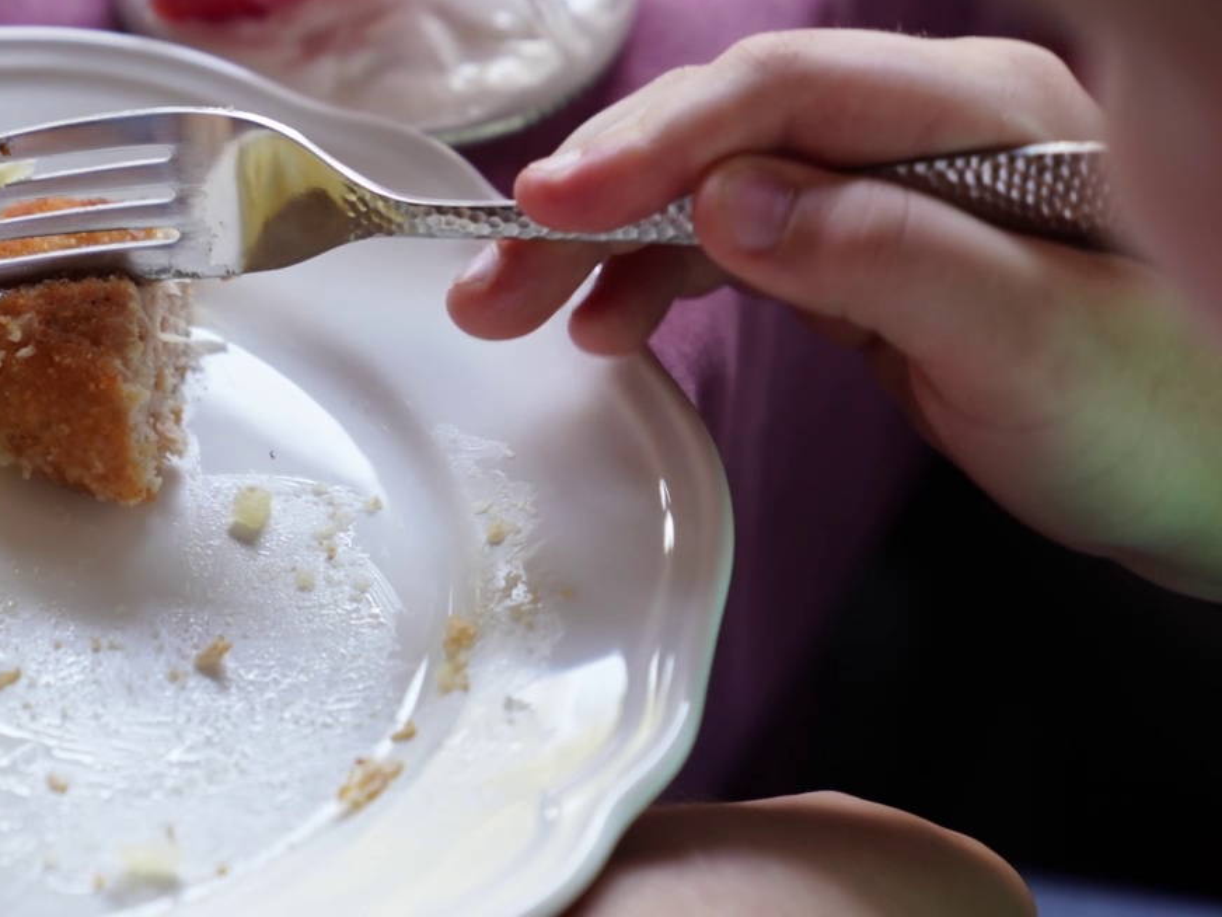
how far the fork handle @ (959, 181) from the breaded cutlet piece @ (70, 368)
Use metres.

0.129 m

How far from the fork @ (330, 206) is the fork tine @ (49, 139)? Use metres.

0.043 m

